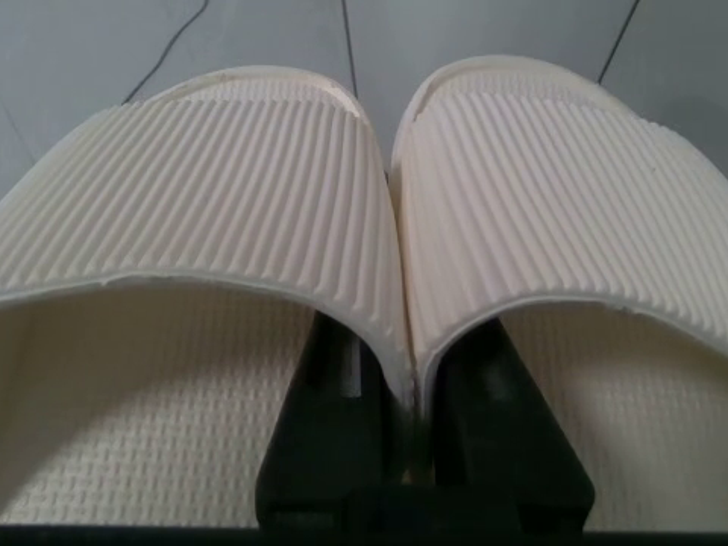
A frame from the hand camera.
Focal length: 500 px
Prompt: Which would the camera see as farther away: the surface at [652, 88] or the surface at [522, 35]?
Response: the surface at [522, 35]

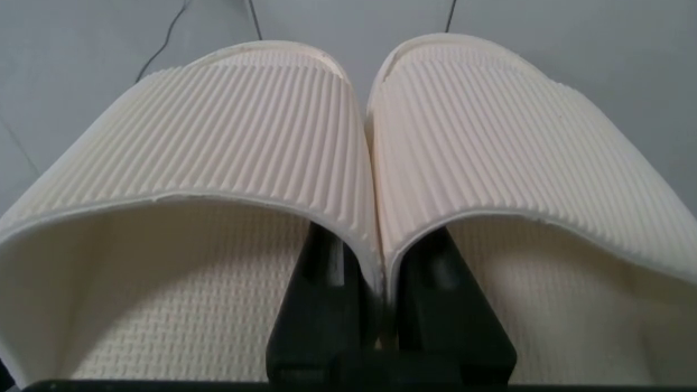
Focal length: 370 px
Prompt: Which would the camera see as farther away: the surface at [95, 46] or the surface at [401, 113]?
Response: the surface at [95, 46]

